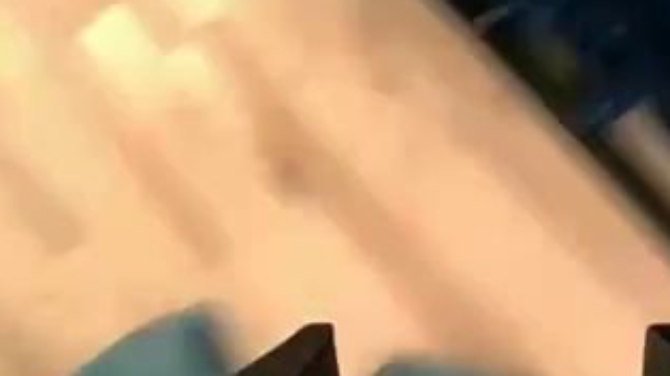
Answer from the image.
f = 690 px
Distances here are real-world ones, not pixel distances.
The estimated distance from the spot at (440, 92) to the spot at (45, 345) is 27.7 cm.
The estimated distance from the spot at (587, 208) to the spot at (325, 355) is 32.0 cm.
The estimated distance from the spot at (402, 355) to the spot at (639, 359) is 13.1 cm.
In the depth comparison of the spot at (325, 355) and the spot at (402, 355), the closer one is the spot at (325, 355).
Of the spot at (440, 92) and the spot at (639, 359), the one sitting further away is the spot at (440, 92).
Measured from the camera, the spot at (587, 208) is 37.6 cm away.
